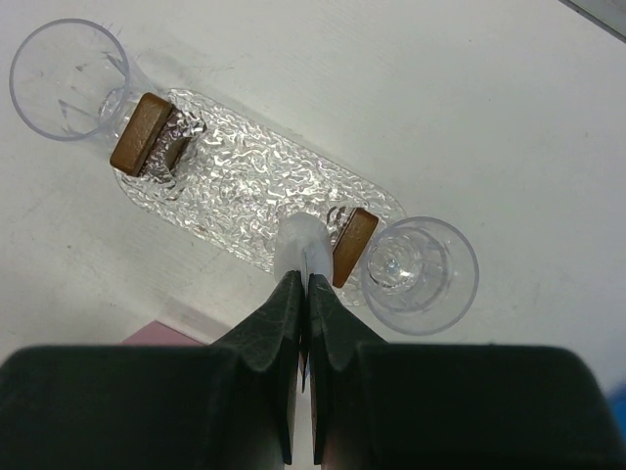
How far is the spot at pixel (208, 140) from me, looking through this camera? Answer in cm. A rough figure will do.
35cm
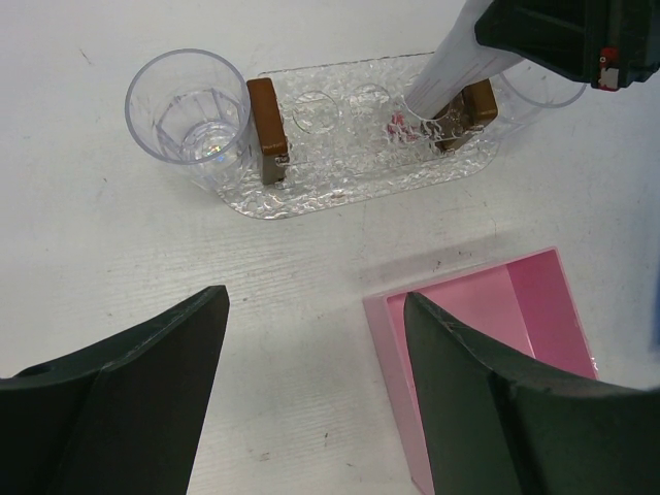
How far is the spot at pixel (593, 86) from me, looking through this camera? Answer in cm. A rough figure will do.
17cm
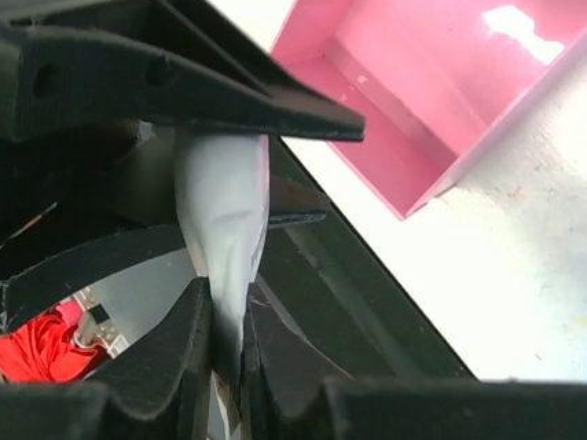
How far is the spot at pixel (560, 76) from me, looking through this camera? Answer in cm. A rough figure will do.
33cm
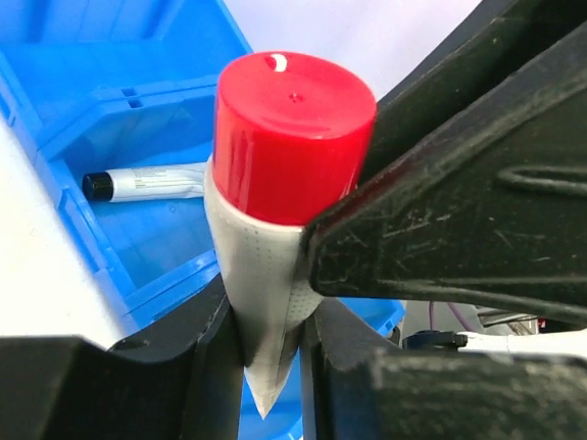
How far is the spot at pixel (185, 45) from me, looking through this camera? Answer in cm. A rough figure will do.
49cm
